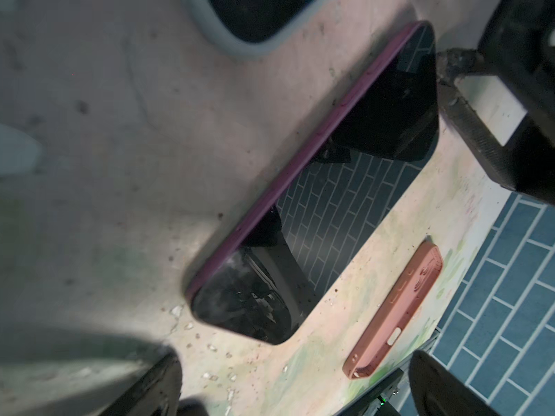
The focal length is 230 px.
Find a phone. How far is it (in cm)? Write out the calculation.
Location: (262, 282)
Endpoints: (224, 328), (435, 74)
Size in pixels = sqrt((435 - 224)^2 + (328 - 74)^2) = 330 px
Real size: about 13.9 cm
Distance from the camera = focal length * real size / size in pixels = 230 * 13.9 / 330 = 9.7 cm
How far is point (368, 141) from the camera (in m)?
0.10
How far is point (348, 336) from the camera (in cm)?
20.5
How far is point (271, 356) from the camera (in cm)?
13.8
